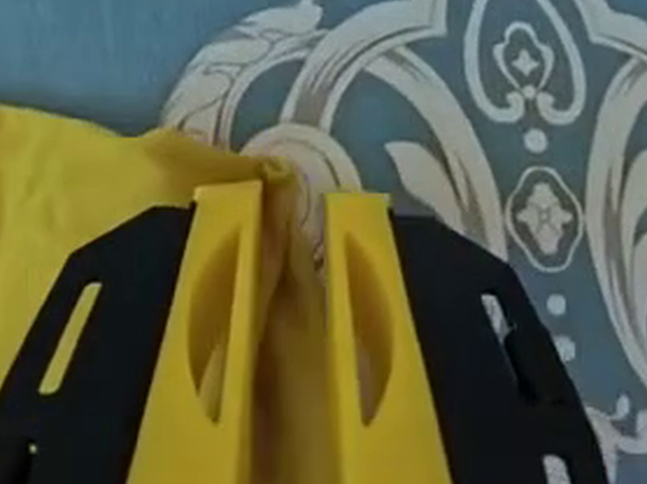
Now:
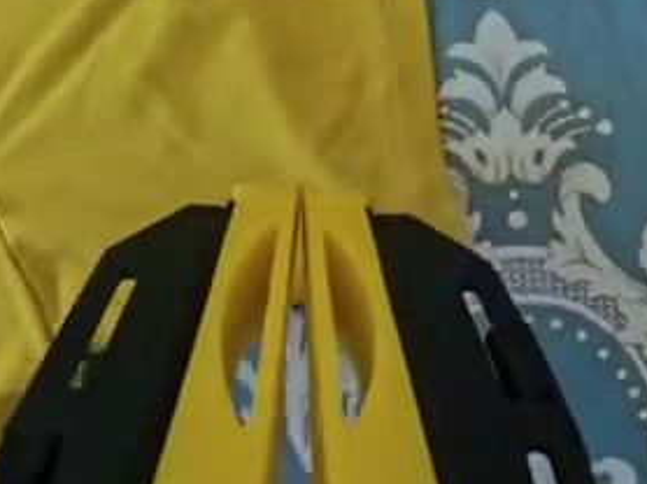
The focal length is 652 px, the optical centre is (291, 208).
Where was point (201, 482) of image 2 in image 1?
moved
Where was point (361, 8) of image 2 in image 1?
out of view
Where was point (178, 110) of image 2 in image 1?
out of view
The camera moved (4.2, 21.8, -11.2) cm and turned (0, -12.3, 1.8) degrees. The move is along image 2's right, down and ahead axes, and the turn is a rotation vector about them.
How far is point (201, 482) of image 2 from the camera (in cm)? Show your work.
Match in image 1: it moved, so can't triangulate
Depth by eye ~ 6.8 cm
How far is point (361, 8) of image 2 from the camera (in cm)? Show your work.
Match in image 1: out of view, so can't triangulate
Depth by eye ~ 26.8 cm
